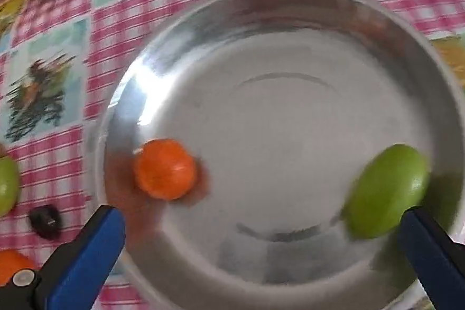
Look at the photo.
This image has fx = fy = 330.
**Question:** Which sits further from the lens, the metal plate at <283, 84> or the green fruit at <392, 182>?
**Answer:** The metal plate.

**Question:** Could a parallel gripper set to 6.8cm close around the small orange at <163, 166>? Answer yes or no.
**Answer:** Yes.

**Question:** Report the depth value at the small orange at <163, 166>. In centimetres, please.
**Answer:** ~18.4cm.

